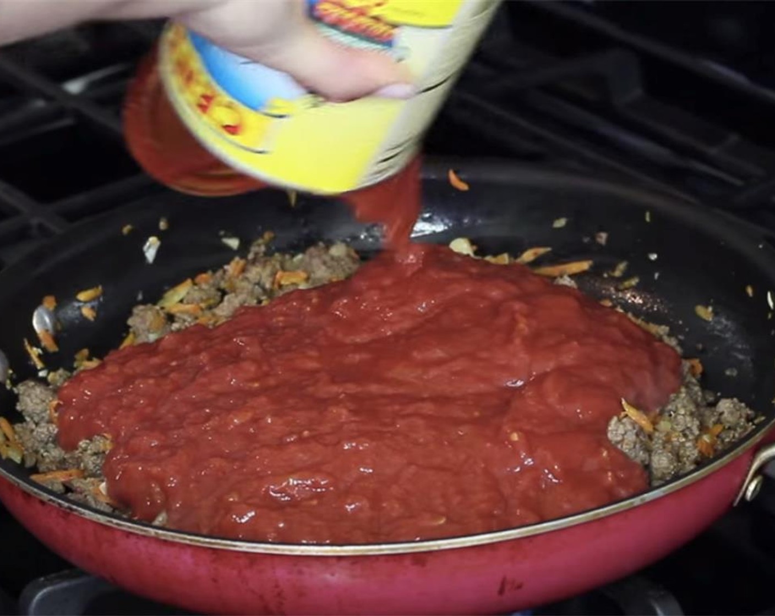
closest to cam between the shredded carrot located at (563,269) and the crushed tomato sauce located at (379,407)? -> The crushed tomato sauce is nearer.
Longest visible extent of the shredded carrot located at (563,269)? -> It's 2.4 cm long.
What's the minimum gripper opening that fits around the shredded carrot located at (563,269)? -> About 0.5 cm across.
Distance between the shredded carrot located at (563,269) and the crushed tomato sauce located at (379,407) please -> They're about 15.7 cm apart.
I'm curious how long the crushed tomato sauce located at (379,407) is. -> Roughly 22.7 cm at its longest.
